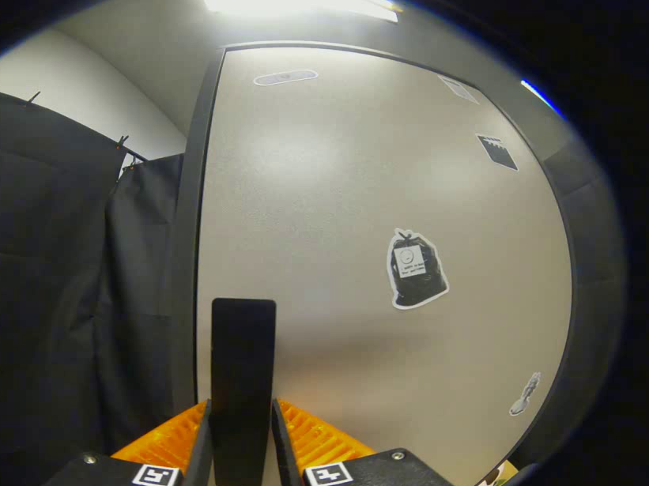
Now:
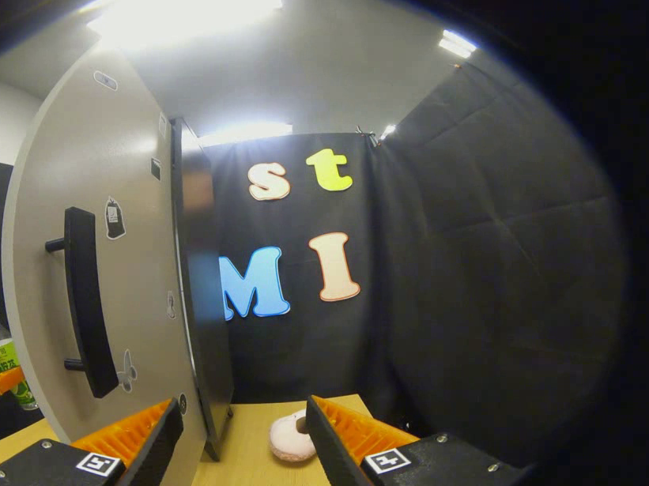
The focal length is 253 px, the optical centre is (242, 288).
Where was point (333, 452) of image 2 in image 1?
on the gripper
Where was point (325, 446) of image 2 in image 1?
on the gripper
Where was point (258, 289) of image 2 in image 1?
hidden
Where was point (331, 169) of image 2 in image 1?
hidden
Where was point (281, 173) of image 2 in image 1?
hidden
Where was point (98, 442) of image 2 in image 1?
on the gripper
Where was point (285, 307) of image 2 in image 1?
hidden
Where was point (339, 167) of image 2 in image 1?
hidden
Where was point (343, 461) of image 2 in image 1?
on the gripper
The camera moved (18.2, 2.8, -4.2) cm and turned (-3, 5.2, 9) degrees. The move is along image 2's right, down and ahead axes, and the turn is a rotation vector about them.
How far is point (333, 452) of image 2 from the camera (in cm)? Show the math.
Same point in image 1: it moves with the camera, so can't triangulate
Depth ≈ 8.4 cm
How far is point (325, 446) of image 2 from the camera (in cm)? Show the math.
Same point in image 1: it moves with the camera, so can't triangulate
Depth ≈ 9.7 cm
